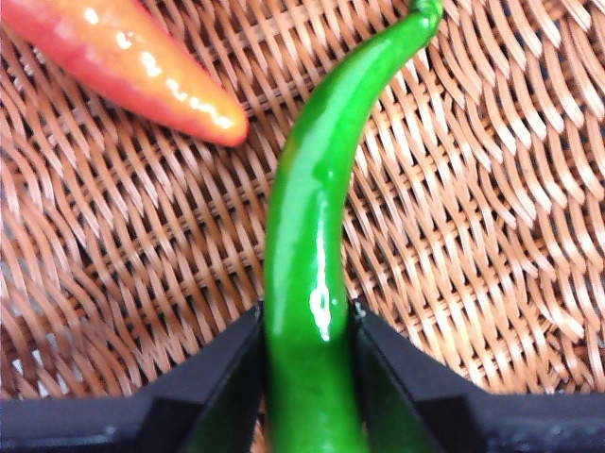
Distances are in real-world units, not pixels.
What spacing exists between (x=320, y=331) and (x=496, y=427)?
39mm

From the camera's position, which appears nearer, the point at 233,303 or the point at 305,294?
the point at 305,294

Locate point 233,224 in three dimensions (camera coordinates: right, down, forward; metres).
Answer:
(-0.026, -0.001, 0.144)

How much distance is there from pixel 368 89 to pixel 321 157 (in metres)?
0.027

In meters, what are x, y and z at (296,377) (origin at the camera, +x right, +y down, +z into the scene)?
(-0.003, 0.034, 0.097)

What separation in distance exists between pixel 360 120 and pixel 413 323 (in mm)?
57

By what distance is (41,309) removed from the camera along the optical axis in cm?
14.5

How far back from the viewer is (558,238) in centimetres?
14.6

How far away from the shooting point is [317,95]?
11.7cm

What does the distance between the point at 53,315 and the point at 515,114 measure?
169mm

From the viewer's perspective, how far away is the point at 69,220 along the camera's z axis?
5.54 inches

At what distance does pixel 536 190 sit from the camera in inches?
5.72

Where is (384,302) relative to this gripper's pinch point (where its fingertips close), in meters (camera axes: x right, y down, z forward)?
(0.026, -0.001, 0.014)

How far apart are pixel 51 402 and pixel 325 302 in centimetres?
5.7

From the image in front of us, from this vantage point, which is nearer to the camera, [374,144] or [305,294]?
[305,294]

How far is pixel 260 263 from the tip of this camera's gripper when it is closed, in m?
0.025

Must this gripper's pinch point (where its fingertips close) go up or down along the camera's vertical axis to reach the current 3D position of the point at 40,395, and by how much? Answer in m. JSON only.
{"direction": "down", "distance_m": 0.032}

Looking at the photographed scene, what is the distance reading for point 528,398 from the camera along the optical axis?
0.227 ft

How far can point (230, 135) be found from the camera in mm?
132

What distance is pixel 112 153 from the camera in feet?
0.463

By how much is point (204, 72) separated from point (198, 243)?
54mm

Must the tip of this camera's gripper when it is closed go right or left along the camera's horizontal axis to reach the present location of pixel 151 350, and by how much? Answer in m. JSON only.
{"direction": "left", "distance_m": 0.036}

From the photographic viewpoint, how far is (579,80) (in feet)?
0.473

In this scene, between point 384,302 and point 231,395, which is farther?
point 384,302

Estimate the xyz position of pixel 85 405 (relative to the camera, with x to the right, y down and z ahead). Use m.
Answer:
(-0.035, 0.028, 0.067)
